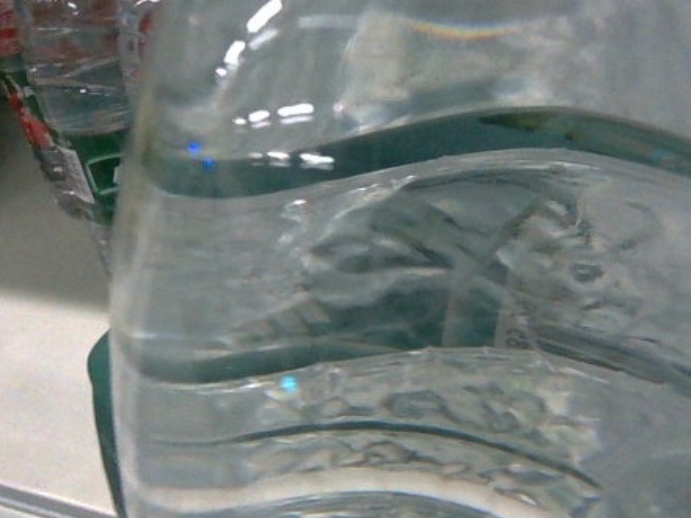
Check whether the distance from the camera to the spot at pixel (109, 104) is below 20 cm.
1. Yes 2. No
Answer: 2
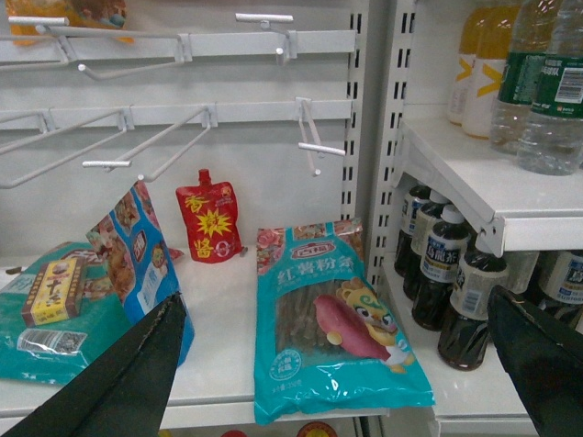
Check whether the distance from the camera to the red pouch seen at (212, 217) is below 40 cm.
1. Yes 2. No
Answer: 2
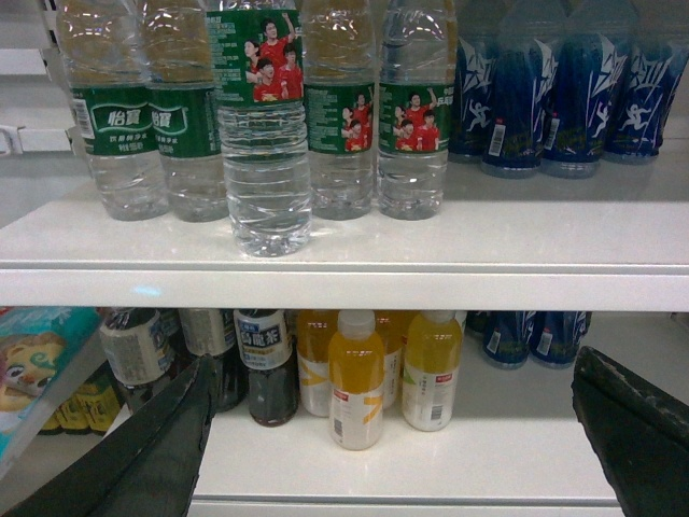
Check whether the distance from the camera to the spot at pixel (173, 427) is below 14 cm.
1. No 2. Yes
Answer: 2
